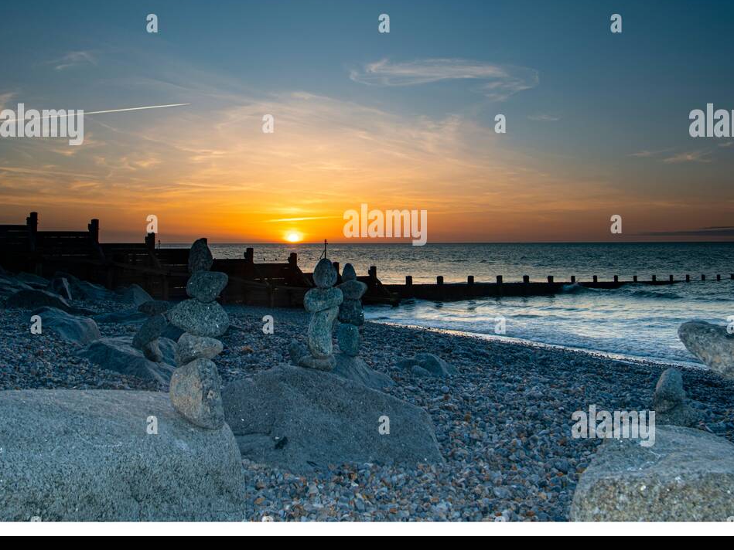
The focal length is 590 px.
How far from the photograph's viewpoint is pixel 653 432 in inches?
256

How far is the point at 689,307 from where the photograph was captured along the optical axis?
114 feet

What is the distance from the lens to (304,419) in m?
7.93

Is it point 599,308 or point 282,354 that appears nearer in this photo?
point 282,354

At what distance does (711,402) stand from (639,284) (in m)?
39.2

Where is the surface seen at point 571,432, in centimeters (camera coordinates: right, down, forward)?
(304, 234, 867)

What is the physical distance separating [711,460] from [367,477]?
11.7 feet

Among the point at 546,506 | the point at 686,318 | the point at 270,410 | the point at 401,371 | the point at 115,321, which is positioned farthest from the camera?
the point at 686,318

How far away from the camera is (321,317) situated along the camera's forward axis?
30.7ft

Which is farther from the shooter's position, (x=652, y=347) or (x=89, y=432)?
(x=652, y=347)

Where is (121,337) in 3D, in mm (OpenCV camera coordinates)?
(-5159, 1322, 12508)

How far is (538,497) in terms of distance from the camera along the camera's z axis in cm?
646

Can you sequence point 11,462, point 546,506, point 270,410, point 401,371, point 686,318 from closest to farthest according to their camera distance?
point 11,462 → point 546,506 → point 270,410 → point 401,371 → point 686,318

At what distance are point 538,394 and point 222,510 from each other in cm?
695

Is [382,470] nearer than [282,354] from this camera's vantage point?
Yes

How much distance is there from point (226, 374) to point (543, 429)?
615cm

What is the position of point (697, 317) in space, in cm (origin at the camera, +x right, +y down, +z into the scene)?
(1752, 224, 3055)

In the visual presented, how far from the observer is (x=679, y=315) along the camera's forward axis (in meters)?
31.1

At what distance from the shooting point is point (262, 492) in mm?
6356

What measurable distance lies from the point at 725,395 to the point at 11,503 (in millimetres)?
12524

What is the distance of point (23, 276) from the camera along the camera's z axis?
23445 mm

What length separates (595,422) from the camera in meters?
9.29

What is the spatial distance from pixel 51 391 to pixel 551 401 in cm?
795
